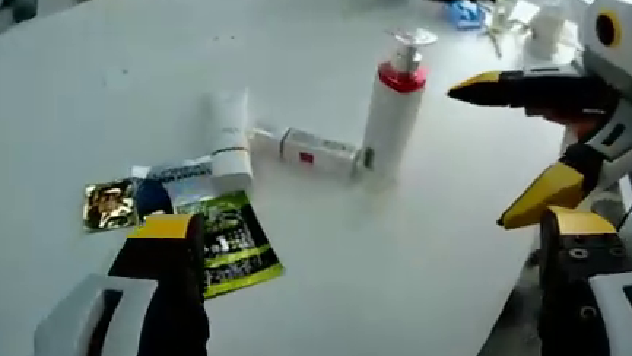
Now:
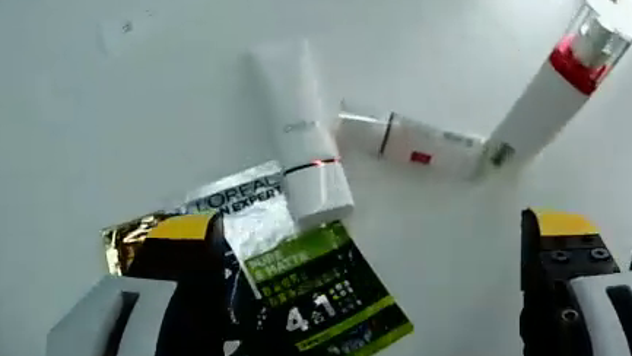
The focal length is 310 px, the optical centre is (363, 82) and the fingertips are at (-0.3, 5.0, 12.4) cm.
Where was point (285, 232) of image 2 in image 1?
[206, 194]
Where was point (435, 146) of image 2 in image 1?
[317, 149]
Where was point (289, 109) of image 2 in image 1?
[224, 122]
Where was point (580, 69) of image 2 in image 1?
[399, 76]
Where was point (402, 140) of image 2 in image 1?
[293, 145]
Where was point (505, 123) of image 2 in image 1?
[367, 132]
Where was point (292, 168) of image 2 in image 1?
[217, 151]
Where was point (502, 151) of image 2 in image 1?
[367, 153]
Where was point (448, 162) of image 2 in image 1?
[327, 162]
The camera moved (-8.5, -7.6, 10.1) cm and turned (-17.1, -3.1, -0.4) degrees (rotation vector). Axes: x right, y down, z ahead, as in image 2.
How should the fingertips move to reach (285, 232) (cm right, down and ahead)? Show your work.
Same point in image 1: (206, 194)
Lens distortion: large, but it mostly cancels out here
With the camera's turn undone = (206, 194) rotated by (17.1, 3.1, 0.4) degrees = (234, 95)
Shift in y = 95 - 232 = -137 px
Pixels from centre = 95 - 82 = 13 px
Depth = (focal length * move down - pixels from centre * move ahead) / shift = (310 * (-7.6) - 13 * 10.1) / (-137) = (-2356 - 131.3) / (-137) = -2487.3 / (-137) = 18.2 cm
Right of the camera ~ -5.1 cm
Down from the camera ~ 9.9 cm
From the fingertips = (right, down, depth) - fingertips = (-5.1, 9.9, 18.2) - (-0.3, 5.0, 12.4) = (-4.8, 4.9, 5.8) cm
Between the fingers? no
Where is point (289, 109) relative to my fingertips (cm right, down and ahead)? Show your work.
Same point in image 1: (224, 122)
Lens distortion: small
With the camera's turn undone = (224, 122) rotated by (17.1, 3.1, 0.4) degrees = (243, 28)
Shift in y = 28 - 109 = -81 px
Pixels from centre = 28 - 82 = -54 px
Depth = (focal length * move down - pixels from centre * move ahead) / shift = (310 * (-7.6) - (-54) * 10.1) / (-81) = (-2356 - (-545.4)) / (-81) = -1810.6 / (-81) = 22.4 cm
Right of the camera = (x - centre x) * depth / focal length = (289 - 363) * 22.4 / 310 = -5.3 cm
Down from the camera = (y - centre y) * depth / focal length = (109 - 82) * 22.4 / 310 = 2.0 cm
From the fingertips = (right, down, depth) - fingertips = (-5.3, 2.0, 22.4) - (-0.3, 5.0, 12.4) = (-5.0, -3.0, 10.0) cm
Between the fingers? no
